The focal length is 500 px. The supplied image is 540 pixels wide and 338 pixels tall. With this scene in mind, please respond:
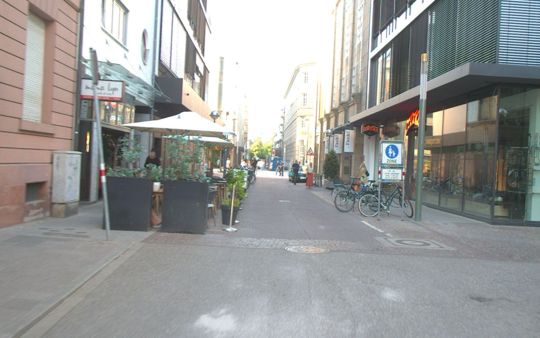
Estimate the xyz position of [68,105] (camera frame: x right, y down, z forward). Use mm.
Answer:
(-4777, -1438, 11936)

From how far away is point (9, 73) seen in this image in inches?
356

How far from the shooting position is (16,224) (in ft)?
31.4

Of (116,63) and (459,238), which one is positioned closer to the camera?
(459,238)

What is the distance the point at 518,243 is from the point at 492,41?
19.8 feet

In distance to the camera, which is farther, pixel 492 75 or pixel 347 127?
pixel 347 127

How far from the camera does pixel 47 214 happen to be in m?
10.9

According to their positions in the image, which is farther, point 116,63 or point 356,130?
point 356,130

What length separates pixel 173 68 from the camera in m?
24.6

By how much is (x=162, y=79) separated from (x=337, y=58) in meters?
25.3

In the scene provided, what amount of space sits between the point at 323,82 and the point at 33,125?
4870 centimetres

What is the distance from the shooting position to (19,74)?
9.39 meters

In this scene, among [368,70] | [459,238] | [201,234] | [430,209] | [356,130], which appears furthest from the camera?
[356,130]

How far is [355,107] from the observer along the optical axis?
33301mm

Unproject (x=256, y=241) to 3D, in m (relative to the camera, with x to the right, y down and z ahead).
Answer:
(-0.26, 1.33, 9.67)

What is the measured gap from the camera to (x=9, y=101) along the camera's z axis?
29.7 feet

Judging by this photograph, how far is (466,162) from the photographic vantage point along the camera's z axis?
15.8m

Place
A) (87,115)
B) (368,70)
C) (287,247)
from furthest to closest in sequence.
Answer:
(368,70)
(87,115)
(287,247)

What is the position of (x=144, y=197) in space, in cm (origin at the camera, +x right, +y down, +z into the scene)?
(-246, 53, 985)

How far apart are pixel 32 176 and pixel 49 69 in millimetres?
2395

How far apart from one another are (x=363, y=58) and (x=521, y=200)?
66.2ft

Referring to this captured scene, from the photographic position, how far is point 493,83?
13835 millimetres

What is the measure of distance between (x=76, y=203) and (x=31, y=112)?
2.25 metres
